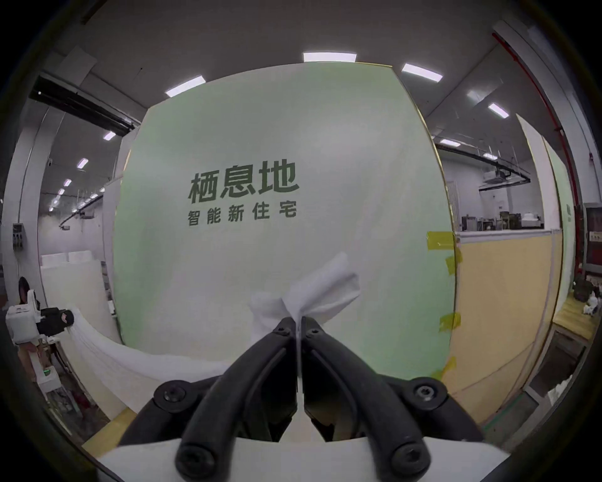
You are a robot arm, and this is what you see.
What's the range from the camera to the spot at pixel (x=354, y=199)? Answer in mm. About 402mm
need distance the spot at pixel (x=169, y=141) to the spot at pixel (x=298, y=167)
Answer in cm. About 49.7cm
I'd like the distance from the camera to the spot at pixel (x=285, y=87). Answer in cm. About 45.0cm
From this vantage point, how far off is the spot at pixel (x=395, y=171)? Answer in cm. About 40.2cm
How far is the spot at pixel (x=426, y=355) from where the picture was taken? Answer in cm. About 34.7cm
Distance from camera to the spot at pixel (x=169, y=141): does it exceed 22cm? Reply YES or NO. YES
